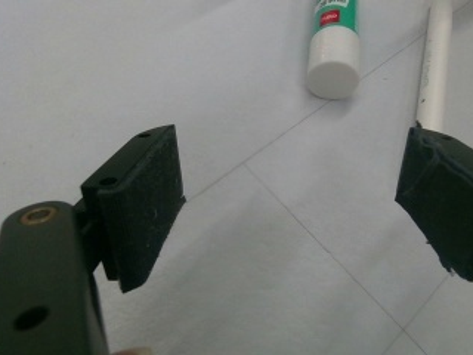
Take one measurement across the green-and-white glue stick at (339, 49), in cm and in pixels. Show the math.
True size ≈ 2.5 cm
Endpoints: (308, 47), (360, 51)
Size in pixels = √((360 - 308)² + (51 - 47)²) = 52 px
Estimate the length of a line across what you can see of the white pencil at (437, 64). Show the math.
True size ≈ 1.2 cm
Endpoints: (423, 63), (446, 66)
Size in pixels = √((446 - 423)² + (66 - 63)²) = 23 px
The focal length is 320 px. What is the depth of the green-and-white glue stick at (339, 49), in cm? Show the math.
Distance = focal length × true size / size in pixels = 320 × 2.5 / 52 = 15.4 cm
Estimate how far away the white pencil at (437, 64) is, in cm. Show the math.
Distance = focal length × true size / size in pixels = 320 × 1.2 / 23 = 16.7 cm
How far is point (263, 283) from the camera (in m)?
0.121
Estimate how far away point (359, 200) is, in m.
0.140
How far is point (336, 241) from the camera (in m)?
0.130
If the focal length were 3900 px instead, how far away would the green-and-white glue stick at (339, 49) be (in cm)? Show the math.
Distance = focal length × true size / size in pixels = 3900 × 2.5 / 52 = 187.5 cm
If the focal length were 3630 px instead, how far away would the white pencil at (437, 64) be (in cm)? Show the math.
Distance = focal length × true size / size in pixels = 3630 × 1.2 / 23 = 189.4 cm
